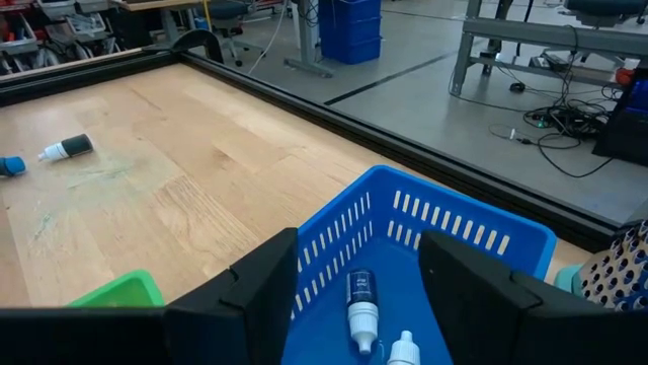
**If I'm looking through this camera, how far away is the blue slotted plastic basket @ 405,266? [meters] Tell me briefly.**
The depth is 0.226 m.

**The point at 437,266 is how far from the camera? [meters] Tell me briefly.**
Around 0.090 m.

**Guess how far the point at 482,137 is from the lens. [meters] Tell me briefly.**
Depth: 2.038 m.

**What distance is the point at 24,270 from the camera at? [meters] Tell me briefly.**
Its depth is about 0.238 m.

